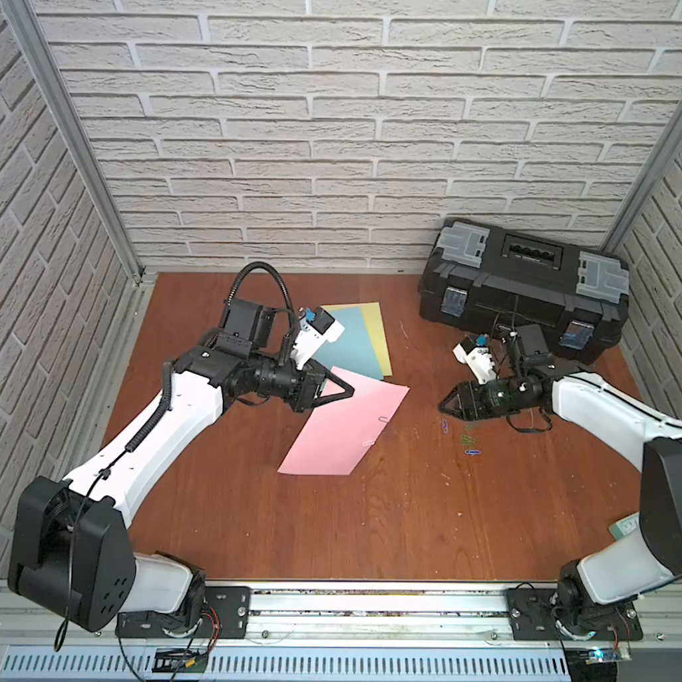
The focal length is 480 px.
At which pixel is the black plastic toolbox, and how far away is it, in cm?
(581, 293), 95.2 cm
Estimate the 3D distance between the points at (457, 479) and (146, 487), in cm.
60.0
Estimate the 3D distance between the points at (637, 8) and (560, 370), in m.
0.634
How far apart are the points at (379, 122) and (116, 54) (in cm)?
49.6
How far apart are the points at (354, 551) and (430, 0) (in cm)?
92.9
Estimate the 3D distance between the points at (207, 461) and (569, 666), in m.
0.678
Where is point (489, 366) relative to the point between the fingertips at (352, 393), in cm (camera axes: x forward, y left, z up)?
9.4, -24.1, 3.2
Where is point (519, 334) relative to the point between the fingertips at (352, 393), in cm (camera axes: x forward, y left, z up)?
0.2, -26.0, 9.2
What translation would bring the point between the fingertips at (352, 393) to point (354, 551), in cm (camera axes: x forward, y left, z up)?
7.2, -0.5, -28.0
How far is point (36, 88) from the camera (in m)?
0.870
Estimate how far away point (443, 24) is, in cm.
82.5
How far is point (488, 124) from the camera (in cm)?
96.8
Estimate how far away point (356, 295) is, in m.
1.187
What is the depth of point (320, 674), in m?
0.710
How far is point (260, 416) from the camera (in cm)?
98.2
